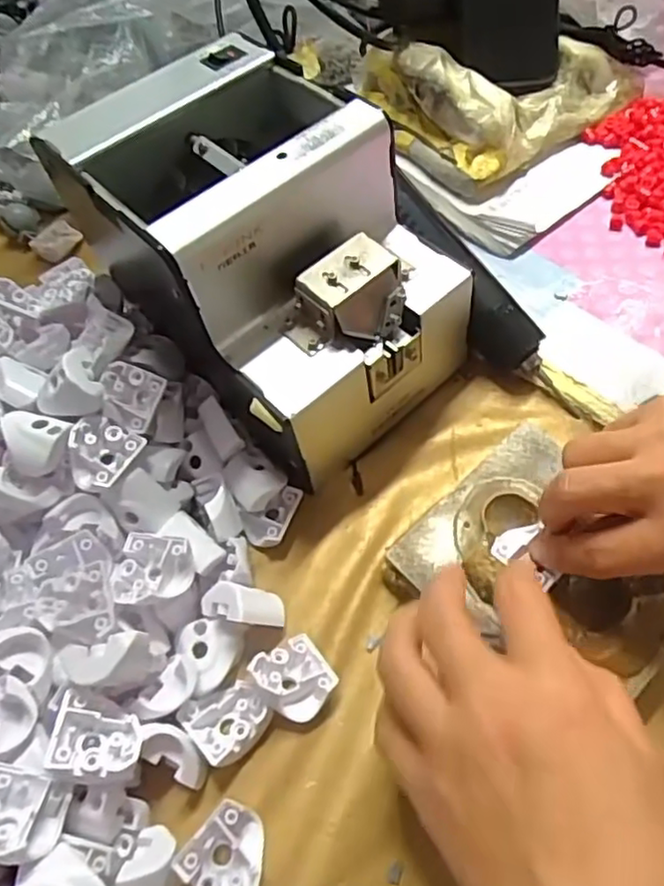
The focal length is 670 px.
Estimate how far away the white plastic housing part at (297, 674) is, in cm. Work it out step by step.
Opposite edges: (261, 652), (312, 721)
True span ≈ 3.8 cm
Span in pixels = sqrt((312 - 261)^2 + (721 - 652)^2) = 86 px
Depth = focal length * true span / span in pixels = 670 * 3.8 / 86 = 29.6 cm
